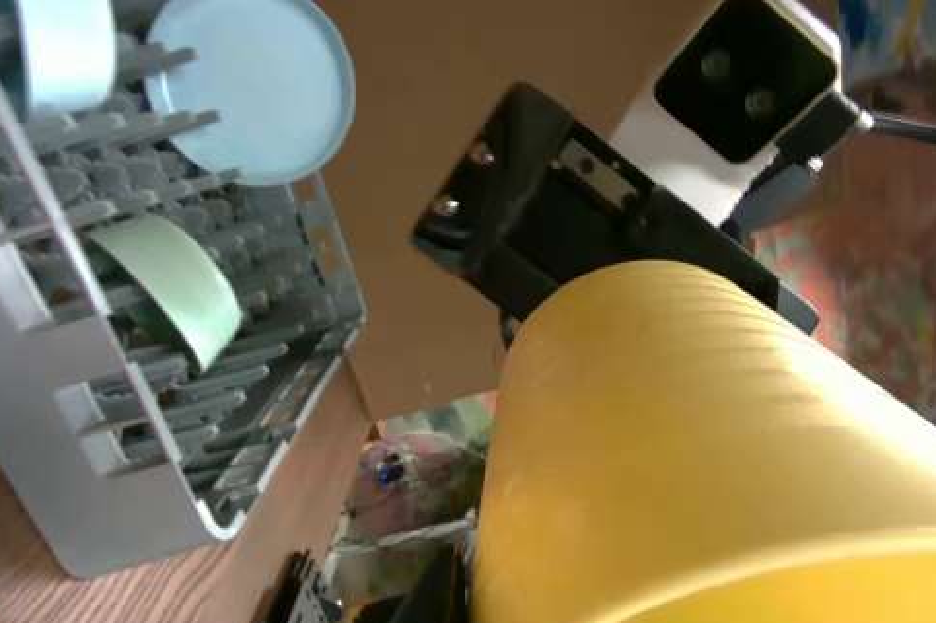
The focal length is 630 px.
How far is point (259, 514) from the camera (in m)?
0.639
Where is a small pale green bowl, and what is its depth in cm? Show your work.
Position in the image: (154, 250)
Opposite edges: (120, 222), (221, 351)
Apparent span = sqrt((221 - 120)**2 + (351 - 222)**2) = 164 px
Actual span ~ 10.0 cm
Distance = focal length * actual span / apparent span = 630 * 10.0 / 164 = 38.4 cm
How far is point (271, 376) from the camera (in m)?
0.638
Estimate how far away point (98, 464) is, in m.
0.367
